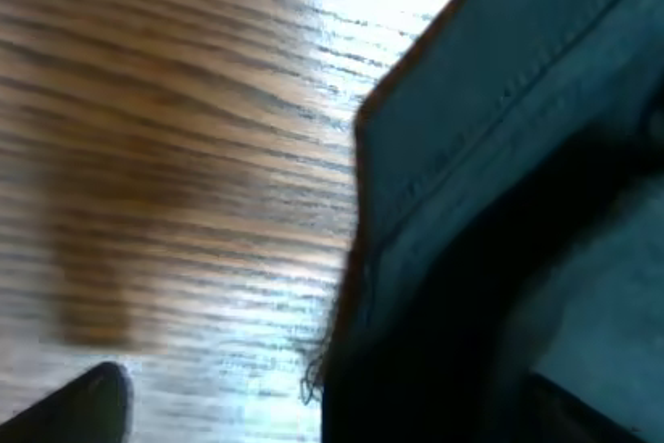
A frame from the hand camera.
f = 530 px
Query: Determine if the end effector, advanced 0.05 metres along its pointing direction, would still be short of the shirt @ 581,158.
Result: no
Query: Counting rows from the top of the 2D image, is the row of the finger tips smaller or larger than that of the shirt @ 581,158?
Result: larger
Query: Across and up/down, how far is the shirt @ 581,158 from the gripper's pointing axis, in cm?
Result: right by 5.4 centimetres, up by 3.3 centimetres
